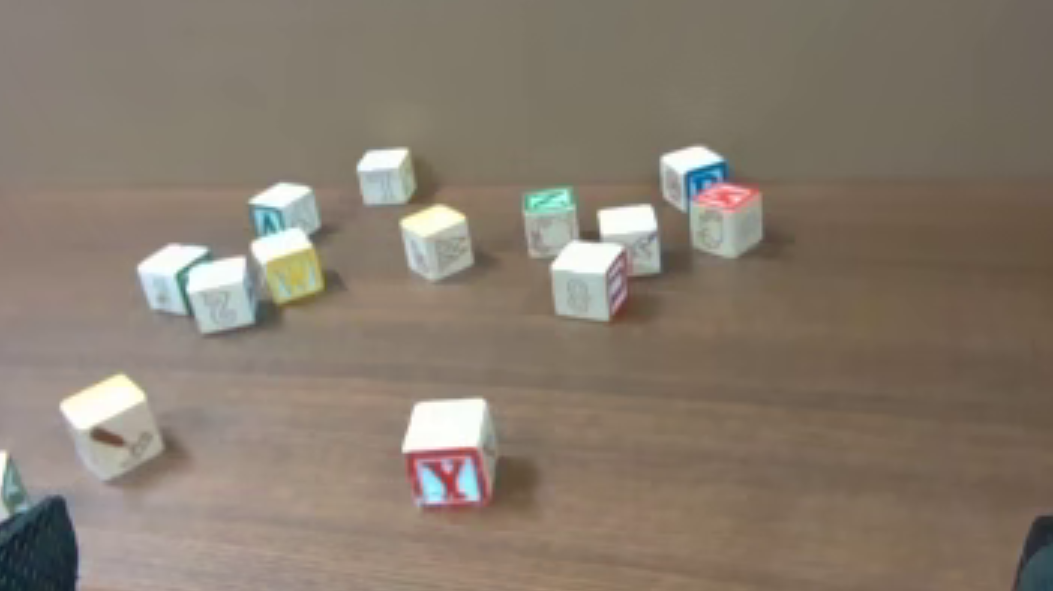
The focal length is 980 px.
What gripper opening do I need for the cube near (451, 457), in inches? 1.4 in
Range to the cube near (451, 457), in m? 0.376 m
